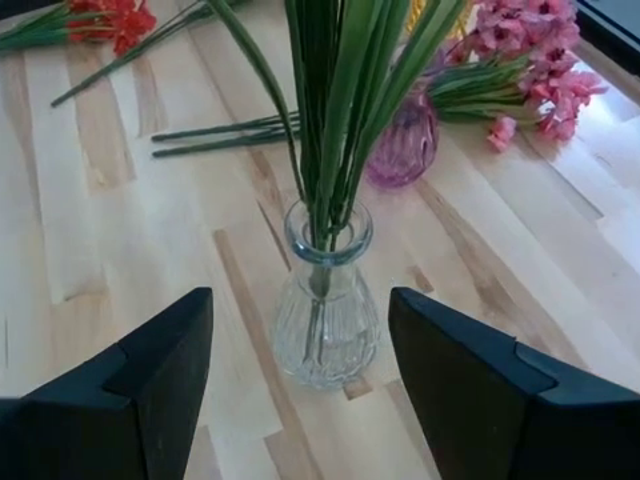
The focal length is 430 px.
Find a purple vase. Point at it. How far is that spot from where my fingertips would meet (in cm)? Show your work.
Where the fingertips would meet: at (313, 309), depth ≈ 10.9 cm
Purple vase: at (402, 158), depth ≈ 32.4 cm
Forward = object depth − fingertip depth = 32.4 − 10.9 = 21.5 cm
Right of the fingertips ≈ 8.7 cm
Down from the fingertips ≈ -7.7 cm
Total distance = √(forward² + right² + down²) = √(21.5² + 8.7² + (-7.7)²) = 24.4 cm
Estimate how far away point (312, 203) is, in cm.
15.8
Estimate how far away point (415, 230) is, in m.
0.333
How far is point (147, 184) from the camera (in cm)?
38.1
